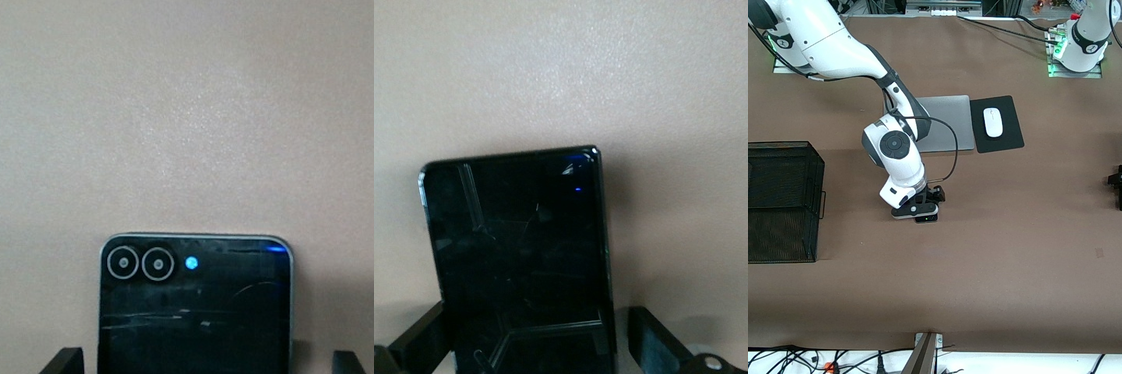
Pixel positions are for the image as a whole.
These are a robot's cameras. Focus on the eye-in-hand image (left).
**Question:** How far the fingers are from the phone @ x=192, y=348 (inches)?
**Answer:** The phone @ x=192, y=348 is 0.6 inches away.

